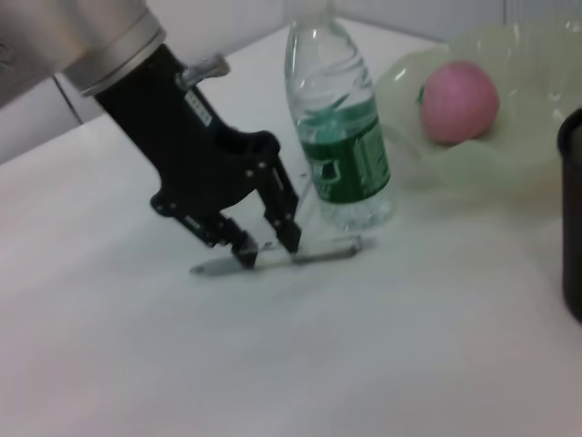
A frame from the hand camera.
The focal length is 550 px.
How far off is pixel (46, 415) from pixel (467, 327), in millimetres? It's about 280 millimetres.
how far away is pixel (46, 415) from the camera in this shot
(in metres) I'd say 0.371 metres.
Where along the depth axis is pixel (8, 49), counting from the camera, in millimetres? About 258 millimetres.
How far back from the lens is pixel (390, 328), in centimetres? I'd estimate 34.7 centimetres.
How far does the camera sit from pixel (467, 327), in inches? Close to 13.1 inches.
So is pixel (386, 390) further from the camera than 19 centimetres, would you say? Yep
